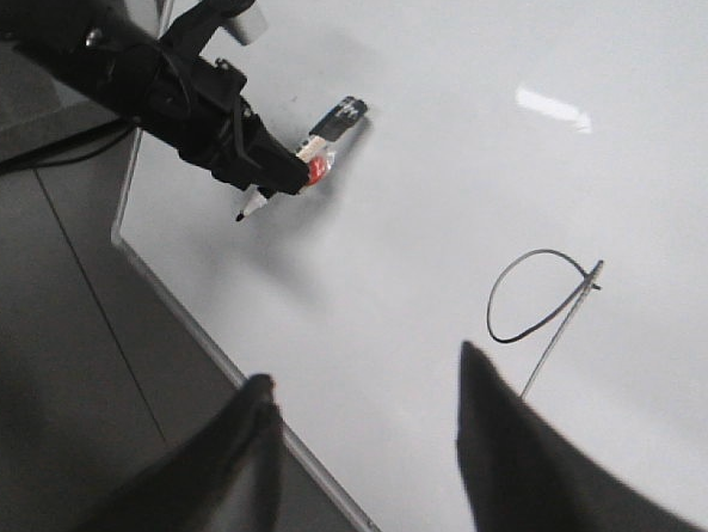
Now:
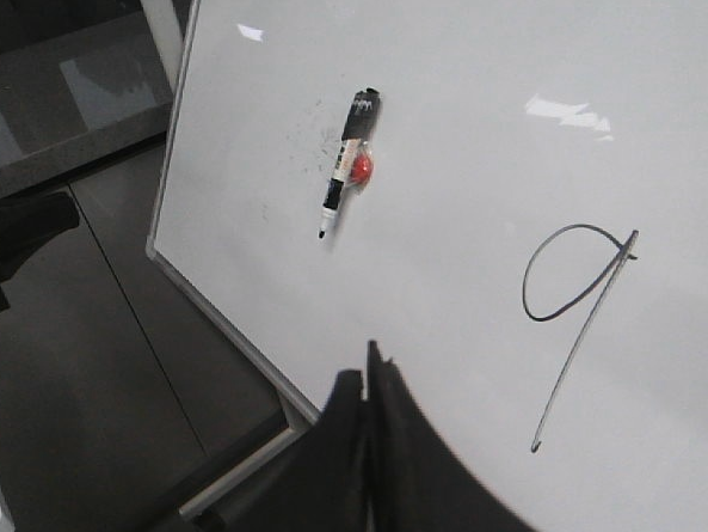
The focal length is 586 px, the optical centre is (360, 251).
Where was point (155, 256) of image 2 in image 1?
[120, 243]
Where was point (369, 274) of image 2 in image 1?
[335, 280]
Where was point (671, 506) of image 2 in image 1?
out of view
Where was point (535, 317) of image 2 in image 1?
[498, 339]
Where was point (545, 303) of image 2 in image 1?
[508, 326]
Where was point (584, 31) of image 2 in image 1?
[563, 54]
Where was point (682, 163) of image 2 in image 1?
[651, 197]
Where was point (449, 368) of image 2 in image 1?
[410, 383]
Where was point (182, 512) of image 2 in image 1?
hidden
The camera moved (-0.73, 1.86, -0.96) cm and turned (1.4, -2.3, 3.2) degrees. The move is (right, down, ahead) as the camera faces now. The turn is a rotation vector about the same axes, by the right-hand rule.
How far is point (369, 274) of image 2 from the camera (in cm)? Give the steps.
Same point in image 1: (335, 280)
Lens distortion: small
Without the rotation = (335, 280) rotated by (-1.4, 2.3, -3.2) degrees = (361, 295)
Shift in y = 295 - 274 = 21 px
Pixels from centre = 295 - 251 = 44 px
Depth = (focal length * move down - pixels from centre * move ahead) / shift = (586 * 1.86 - 44 * (-0.96)) / 21 = (1089.96 - (-42.24)) / 21 = 1132.2 / 21 = 53.9 cm
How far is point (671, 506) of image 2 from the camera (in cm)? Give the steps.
Same point in image 1: out of view, so can't triangulate
Depth by eye ≈ 34.3 cm
